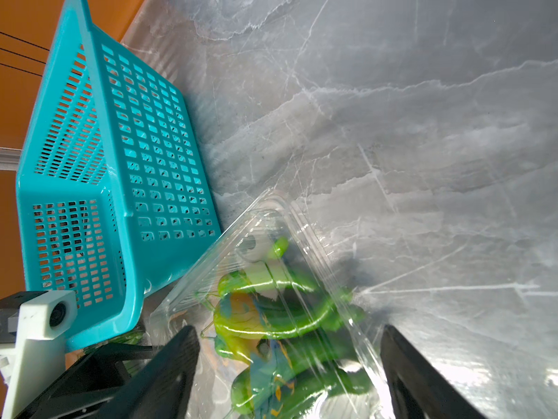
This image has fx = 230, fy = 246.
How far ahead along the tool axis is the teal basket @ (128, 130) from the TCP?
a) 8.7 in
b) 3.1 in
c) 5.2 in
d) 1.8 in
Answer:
c)
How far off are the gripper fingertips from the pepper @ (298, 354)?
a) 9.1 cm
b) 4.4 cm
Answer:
a)
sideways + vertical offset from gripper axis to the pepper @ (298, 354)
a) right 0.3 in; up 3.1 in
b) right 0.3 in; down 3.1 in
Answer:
b)
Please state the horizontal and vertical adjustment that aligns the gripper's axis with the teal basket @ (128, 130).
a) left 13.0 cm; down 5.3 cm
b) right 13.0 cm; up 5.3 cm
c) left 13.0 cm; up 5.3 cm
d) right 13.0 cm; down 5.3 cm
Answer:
c)
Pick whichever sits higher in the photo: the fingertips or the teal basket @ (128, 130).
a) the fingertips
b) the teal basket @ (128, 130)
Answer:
b)
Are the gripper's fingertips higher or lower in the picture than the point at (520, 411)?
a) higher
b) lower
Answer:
a)
